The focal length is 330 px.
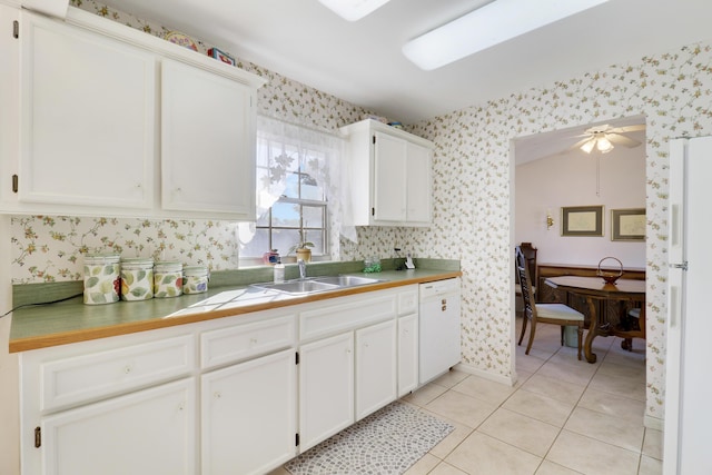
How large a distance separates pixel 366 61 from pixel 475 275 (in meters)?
2.04

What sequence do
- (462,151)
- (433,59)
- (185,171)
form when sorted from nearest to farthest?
(185,171)
(433,59)
(462,151)

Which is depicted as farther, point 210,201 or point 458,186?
point 458,186

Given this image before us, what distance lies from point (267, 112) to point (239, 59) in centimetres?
37

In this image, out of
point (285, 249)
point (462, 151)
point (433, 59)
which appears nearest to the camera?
point (433, 59)

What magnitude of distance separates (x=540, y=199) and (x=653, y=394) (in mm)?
4021

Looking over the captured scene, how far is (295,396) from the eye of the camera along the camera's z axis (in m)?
1.77

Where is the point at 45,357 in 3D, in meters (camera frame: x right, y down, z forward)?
(-1.02, 0.39, 1.08)

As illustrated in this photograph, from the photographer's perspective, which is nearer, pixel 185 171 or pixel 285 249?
pixel 185 171

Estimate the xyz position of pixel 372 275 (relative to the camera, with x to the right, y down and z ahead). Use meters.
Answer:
(0.14, 0.32, 2.83)

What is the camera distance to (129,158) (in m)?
1.52

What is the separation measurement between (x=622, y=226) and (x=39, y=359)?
20.7 feet

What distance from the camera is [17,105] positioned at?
1271mm

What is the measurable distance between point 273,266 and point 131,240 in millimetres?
873

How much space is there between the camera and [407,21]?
6.07 ft

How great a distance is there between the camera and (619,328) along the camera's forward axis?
3.47 metres

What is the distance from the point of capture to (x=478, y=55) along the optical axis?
2195mm

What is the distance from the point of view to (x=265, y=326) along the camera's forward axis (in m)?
1.65

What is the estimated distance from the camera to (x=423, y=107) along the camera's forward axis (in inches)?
123

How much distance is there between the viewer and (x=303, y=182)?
9.03ft

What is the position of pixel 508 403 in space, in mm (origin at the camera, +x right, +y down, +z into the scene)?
(1185, 1284, 2562)

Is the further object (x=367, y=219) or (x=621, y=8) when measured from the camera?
(x=367, y=219)

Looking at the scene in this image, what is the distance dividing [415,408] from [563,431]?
0.97 m
